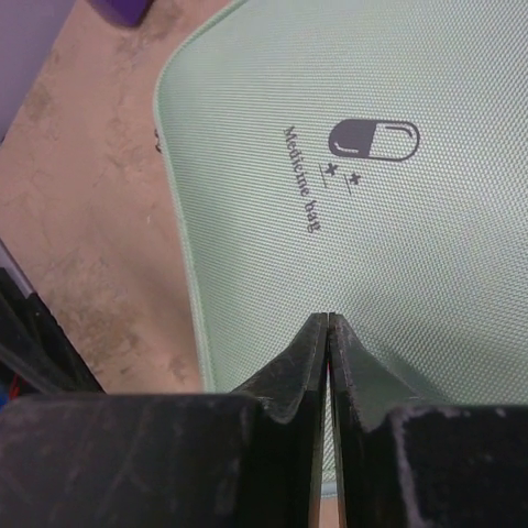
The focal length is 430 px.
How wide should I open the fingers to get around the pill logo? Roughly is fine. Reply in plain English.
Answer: Measured across, the pill logo comes to 17 millimeters.
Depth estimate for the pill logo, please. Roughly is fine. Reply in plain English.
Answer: Relative to the camera, the pill logo sits at a depth of 181 millimeters.
